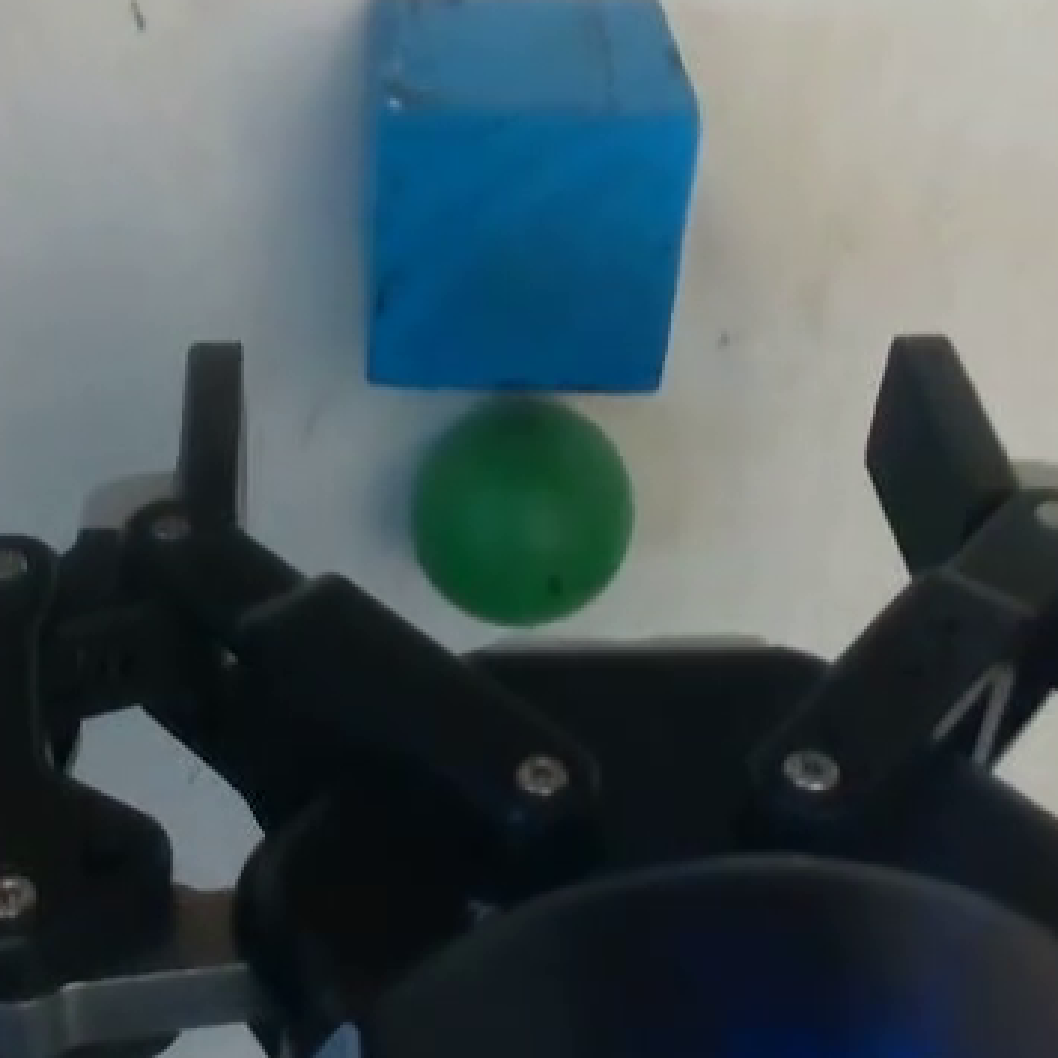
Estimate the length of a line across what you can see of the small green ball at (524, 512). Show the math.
Physical size ≈ 4.2 cm
Opposite edges: (409, 512), (633, 512)
Size in the image = 633 − 409 = 224 px
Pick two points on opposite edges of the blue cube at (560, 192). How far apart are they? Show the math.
Physical size ≈ 4.9 cm
Opposite edges: (364, 188), (689, 195)
Size in the image = √((689 − 364)² + (195 − 188)²) = 325 px
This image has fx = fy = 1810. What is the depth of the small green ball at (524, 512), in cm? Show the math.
Depth = focal length × physical size / size in the image = 1810 × 4.2 / 224 = 33.9 cm
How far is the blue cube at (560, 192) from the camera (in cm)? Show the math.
Depth = focal length × physical size / size in the image = 1810 × 4.9 / 325 = 27.3 cm
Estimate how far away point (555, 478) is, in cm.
33.2
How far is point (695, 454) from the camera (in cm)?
36.7
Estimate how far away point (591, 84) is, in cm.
27.4
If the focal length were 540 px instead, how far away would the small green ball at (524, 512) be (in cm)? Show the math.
Depth = focal length × physical size / size in the image = 540 × 4.2 / 224 = 10.1 cm
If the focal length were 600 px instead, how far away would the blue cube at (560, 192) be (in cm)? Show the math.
Depth = focal length × physical size / size in the image = 600 × 4.9 / 325 = 9.0 cm
